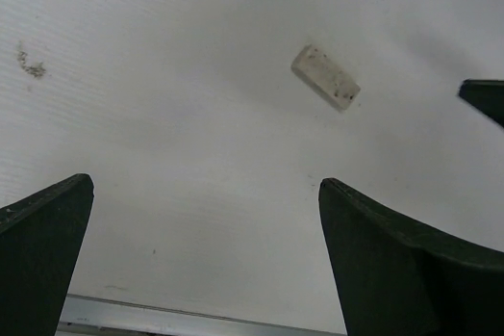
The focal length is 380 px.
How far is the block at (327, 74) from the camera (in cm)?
27.6
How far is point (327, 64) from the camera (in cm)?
26.9
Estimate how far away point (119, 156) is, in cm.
24.7
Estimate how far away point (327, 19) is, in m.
0.28
